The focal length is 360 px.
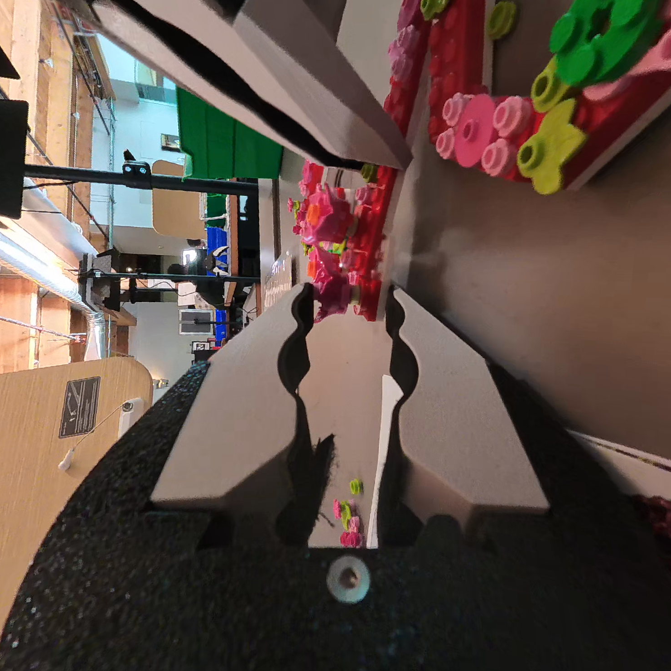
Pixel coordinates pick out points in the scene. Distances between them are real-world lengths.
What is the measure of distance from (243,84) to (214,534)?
0.13m

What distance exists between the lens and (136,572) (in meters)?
0.06

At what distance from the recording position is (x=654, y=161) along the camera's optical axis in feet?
0.21

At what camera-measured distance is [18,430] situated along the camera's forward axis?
1.444 ft

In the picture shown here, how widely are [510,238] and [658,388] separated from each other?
0.160ft

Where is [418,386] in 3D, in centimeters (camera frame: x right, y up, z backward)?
(2.0, -1.2, -8.7)

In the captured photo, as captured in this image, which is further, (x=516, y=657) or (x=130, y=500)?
(x=130, y=500)

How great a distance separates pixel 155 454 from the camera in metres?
0.07

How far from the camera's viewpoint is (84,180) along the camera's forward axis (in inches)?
21.43

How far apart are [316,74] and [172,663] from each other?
0.374ft

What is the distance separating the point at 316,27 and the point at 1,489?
0.54 meters

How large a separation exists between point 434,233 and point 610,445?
0.08 metres

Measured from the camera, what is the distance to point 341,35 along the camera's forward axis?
21.5 centimetres

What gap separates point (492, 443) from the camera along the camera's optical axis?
73mm

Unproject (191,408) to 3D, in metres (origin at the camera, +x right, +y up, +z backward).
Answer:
(-0.032, -0.016, -0.082)

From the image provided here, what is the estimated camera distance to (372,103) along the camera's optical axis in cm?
10.1

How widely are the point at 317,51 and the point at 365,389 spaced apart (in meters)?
0.14

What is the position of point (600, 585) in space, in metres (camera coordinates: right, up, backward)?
(0.039, -0.036, -0.053)

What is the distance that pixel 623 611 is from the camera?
0.05 meters
